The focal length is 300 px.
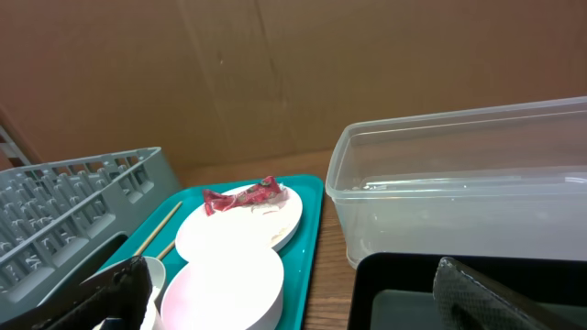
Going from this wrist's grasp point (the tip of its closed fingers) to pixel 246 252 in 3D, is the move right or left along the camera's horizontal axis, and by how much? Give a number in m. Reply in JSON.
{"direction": "left", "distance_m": 0.050}

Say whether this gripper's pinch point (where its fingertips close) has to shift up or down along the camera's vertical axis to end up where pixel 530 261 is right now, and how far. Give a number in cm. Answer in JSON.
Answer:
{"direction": "down", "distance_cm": 4.5}

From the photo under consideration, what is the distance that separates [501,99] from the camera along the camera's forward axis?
0.527 metres

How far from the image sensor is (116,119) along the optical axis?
2.260ft

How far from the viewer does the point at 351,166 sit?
418 millimetres

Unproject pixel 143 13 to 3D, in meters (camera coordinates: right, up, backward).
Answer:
(-0.277, 0.283, -0.554)

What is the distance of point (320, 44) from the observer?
531 millimetres

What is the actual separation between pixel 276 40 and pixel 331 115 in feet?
0.576

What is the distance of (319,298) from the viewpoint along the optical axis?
30.5cm

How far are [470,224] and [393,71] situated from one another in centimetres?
35.3

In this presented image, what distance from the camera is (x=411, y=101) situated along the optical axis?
55.3cm

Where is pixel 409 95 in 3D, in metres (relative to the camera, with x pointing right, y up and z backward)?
(0.219, 0.126, -0.548)

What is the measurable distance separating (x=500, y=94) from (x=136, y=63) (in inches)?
27.65

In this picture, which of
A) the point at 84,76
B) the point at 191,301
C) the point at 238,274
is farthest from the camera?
the point at 84,76

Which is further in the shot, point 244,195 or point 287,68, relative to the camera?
point 287,68

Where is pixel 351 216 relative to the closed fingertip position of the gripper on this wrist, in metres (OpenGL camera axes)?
(0.059, -0.017, -0.194)

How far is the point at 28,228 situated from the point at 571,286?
0.759 m

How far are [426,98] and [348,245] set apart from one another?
0.361 m

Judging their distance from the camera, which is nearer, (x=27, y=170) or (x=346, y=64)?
(x=346, y=64)

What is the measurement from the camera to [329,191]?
0.290m

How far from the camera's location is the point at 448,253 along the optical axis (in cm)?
28.0

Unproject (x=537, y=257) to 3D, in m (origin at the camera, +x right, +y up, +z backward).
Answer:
(0.217, -0.082, -0.258)

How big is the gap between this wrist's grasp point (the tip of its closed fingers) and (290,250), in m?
0.290

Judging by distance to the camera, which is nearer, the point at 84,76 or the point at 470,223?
the point at 470,223

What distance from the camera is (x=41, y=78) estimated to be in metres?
0.670

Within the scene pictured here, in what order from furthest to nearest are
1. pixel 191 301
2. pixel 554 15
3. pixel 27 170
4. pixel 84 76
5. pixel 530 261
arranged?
pixel 27 170 → pixel 84 76 → pixel 554 15 → pixel 191 301 → pixel 530 261

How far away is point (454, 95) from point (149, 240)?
57.7 centimetres
